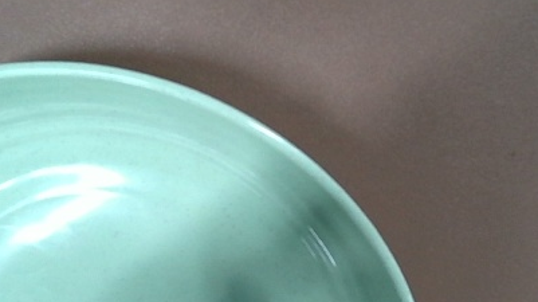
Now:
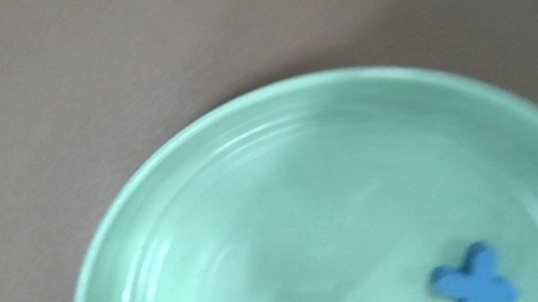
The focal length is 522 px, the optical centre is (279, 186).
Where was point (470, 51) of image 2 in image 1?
[322, 105]
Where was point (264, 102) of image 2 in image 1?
[47, 81]
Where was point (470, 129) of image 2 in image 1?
[286, 190]
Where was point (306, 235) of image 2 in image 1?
[86, 243]
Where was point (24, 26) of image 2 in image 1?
out of view
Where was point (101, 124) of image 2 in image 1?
out of view
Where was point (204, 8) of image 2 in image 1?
out of view
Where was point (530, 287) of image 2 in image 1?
out of view
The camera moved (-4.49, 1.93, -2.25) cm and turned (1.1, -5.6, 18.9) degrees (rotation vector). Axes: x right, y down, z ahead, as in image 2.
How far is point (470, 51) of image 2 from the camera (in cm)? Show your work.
In image 1: (322, 105)
Lens distortion: small
Without the rotation = (322, 105) rotated by (-1.1, 5.6, -18.9) degrees = (345, 96)
Parallax in x = 345 - 470 = -125 px
Pixels from centre = 345 - 279 = 66 px
Depth = (focal length × move right - pixels from centre × move ahead) / parallax = (522 × (-4.49) - 66 × (-2.25)) / (-125) = (-2343.78 - (-148.5)) / (-125) = -2195.28 / (-125) = 17.6 cm
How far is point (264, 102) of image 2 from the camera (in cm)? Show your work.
In image 1: (47, 81)
Lens distortion: small
Without the rotation = (47, 81) rotated by (-1.1, 5.6, -18.9) degrees = (87, 164)
Parallax in x = 87 - 264 = -177 px
Pixels from centre = 87 - 279 = -192 px
Depth = (focal length × move right - pixels from centre × move ahead) / parallax = (522 × (-4.49) - (-192) × (-2.25)) / (-177) = (-2343.78 - 432) / (-177) = -2775.78 / (-177) = 15.7 cm
